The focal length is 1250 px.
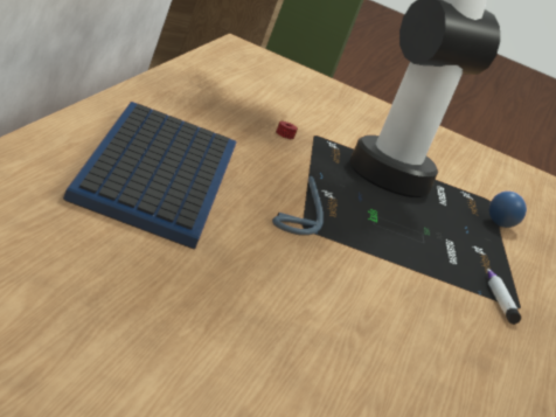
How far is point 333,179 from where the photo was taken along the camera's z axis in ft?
4.80

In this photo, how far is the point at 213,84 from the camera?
163.2cm

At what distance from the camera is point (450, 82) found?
146.7 centimetres

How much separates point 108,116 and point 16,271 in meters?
0.42

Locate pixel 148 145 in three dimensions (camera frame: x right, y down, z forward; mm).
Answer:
(-136, -66, 1306)

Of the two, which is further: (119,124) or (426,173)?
(426,173)

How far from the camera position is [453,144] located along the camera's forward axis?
178.8cm

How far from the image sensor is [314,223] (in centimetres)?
129.6

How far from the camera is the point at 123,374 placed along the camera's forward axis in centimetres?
90.7

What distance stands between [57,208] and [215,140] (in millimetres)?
304

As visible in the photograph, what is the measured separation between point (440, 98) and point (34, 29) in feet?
1.60

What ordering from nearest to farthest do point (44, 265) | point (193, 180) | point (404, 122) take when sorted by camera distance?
1. point (44, 265)
2. point (193, 180)
3. point (404, 122)

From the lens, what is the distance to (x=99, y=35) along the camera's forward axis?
1690 mm

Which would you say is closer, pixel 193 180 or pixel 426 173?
pixel 193 180

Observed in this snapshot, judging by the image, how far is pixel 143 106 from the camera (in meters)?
1.40

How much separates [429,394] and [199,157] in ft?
1.31

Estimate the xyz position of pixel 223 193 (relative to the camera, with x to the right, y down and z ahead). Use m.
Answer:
(-0.057, -0.016, 1.299)
